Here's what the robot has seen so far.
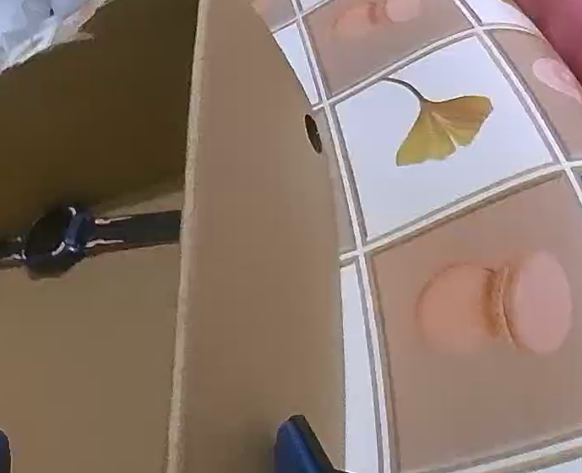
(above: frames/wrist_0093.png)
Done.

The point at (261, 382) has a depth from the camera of 131 millimetres.
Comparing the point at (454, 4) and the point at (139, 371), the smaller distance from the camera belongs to the point at (139, 371).
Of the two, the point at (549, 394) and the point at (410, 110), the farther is the point at (410, 110).
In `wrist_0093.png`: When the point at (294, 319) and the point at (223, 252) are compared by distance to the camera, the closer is the point at (223, 252).
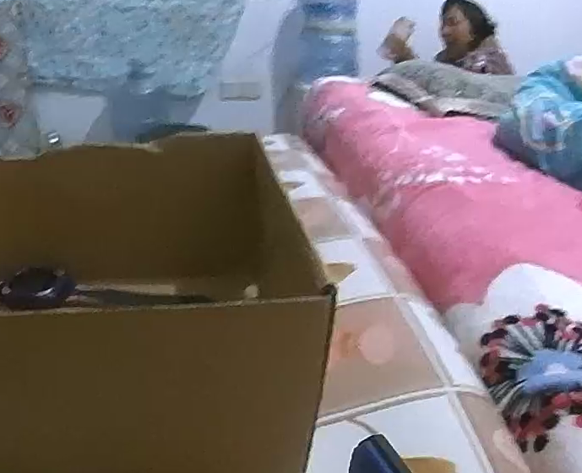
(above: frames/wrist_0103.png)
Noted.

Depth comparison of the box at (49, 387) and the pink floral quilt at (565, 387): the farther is the pink floral quilt.
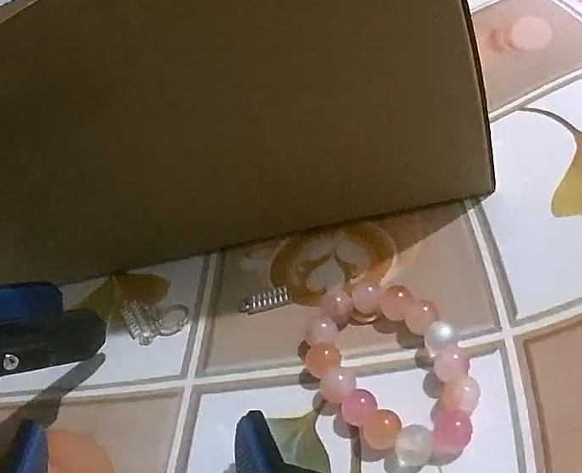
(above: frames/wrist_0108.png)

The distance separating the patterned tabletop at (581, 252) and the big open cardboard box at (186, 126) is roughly 127 millimetres.
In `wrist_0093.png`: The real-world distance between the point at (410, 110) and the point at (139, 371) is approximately 183 millimetres.
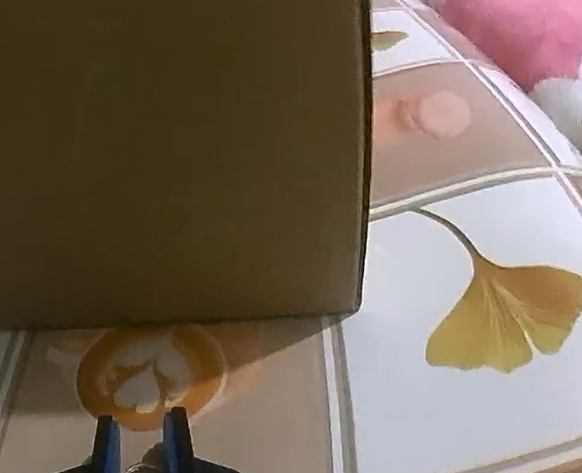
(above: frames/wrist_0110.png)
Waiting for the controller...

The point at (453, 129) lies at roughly 205 millimetres from the camera.
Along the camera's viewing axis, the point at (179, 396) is 135 millimetres out.
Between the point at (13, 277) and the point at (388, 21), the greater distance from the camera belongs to the point at (388, 21).
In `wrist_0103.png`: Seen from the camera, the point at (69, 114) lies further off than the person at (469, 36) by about 404 millimetres.
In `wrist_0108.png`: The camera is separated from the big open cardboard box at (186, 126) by 160 millimetres.
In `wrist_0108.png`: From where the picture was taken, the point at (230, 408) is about 146 millimetres away.
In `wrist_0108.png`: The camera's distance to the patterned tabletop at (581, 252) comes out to 138 millimetres.
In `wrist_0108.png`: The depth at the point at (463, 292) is 152 millimetres.
